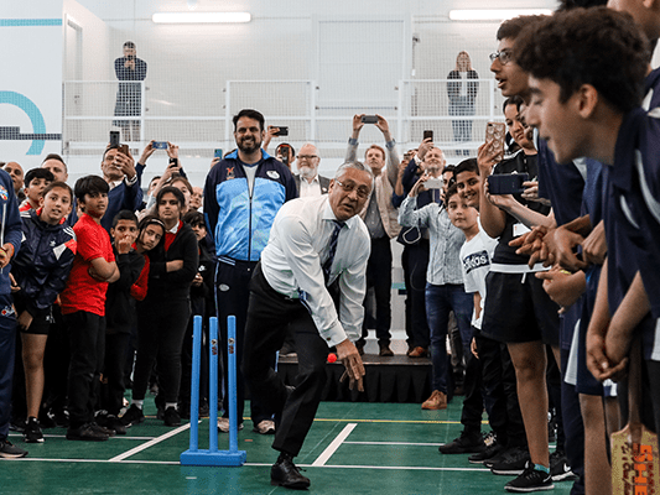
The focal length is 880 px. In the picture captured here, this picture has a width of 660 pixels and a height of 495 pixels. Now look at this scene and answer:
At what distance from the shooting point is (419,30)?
15641mm

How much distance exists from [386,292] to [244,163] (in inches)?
122

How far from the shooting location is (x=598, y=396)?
2.94 m

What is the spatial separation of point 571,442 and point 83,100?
12957mm

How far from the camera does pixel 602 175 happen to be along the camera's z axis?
7.75ft

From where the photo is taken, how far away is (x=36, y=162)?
1408cm

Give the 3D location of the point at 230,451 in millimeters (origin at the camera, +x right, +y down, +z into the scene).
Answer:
(-592, 1217, 5214)

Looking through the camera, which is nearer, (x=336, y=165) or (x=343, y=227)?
(x=343, y=227)

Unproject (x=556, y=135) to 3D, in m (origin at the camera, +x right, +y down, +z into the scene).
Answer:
(0.45, -0.22, 1.78)

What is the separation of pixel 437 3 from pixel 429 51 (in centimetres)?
94

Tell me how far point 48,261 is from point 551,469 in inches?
137

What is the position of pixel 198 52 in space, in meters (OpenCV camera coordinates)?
(-2.44, -3.63, 16.20)

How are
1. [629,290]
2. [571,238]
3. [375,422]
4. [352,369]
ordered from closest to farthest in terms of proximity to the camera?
[629,290], [571,238], [352,369], [375,422]

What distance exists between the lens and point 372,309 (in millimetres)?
9631

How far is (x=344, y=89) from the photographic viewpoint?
50.9 ft

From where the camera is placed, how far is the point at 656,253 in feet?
5.63

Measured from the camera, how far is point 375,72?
15377 millimetres

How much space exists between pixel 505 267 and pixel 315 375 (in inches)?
44.9

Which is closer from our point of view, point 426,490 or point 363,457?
point 426,490

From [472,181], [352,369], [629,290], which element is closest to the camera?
[629,290]

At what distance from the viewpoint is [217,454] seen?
17.0 ft

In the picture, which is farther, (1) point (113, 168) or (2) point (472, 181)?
(1) point (113, 168)

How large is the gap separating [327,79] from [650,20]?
1384 centimetres
